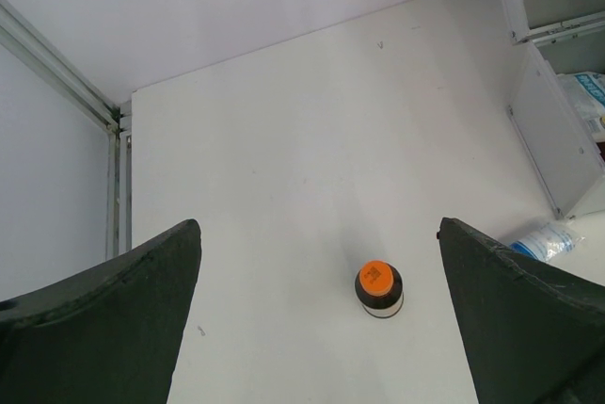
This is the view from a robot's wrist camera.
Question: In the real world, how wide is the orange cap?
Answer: 2.8 cm

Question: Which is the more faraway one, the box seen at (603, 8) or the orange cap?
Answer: The box

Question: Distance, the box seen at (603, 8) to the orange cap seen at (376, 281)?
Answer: 37.2 cm

